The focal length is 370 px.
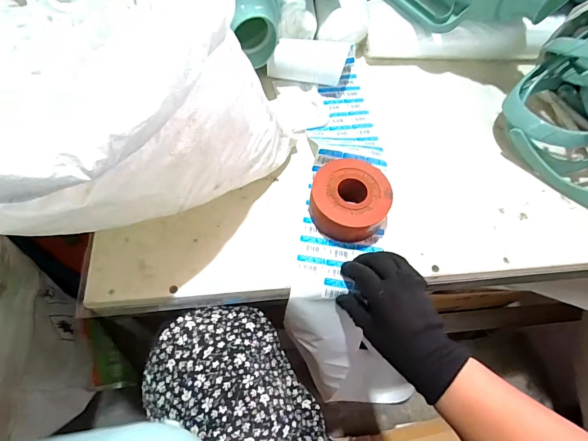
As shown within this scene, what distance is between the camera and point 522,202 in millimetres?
519

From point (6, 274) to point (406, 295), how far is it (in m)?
0.553

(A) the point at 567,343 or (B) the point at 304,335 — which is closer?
(B) the point at 304,335

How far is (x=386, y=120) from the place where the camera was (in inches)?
22.80

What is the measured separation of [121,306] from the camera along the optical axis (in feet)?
1.367

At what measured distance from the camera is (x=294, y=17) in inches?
23.47

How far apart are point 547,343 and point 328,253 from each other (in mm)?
1020

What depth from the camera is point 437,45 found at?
62.1 cm

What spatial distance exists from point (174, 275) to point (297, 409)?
0.679 ft

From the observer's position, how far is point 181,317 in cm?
41.2

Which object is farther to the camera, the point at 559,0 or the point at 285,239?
the point at 559,0

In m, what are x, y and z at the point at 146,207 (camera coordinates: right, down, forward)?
(-0.150, -0.014, 0.374)

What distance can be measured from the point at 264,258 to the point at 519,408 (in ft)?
0.954

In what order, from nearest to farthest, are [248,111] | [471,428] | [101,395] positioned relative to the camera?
[471,428] < [248,111] < [101,395]

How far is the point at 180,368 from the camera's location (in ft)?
1.260

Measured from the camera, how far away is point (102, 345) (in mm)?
894

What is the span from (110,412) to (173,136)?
2.262ft

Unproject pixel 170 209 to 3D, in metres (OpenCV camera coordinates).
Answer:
(-0.134, -0.012, 0.400)

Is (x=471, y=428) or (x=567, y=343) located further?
(x=567, y=343)

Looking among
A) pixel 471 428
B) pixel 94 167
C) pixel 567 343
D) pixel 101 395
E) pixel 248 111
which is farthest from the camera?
pixel 567 343

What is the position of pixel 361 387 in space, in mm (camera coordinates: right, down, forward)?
(149, 372, 824)

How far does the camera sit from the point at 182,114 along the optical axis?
338 mm

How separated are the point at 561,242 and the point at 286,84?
453 millimetres
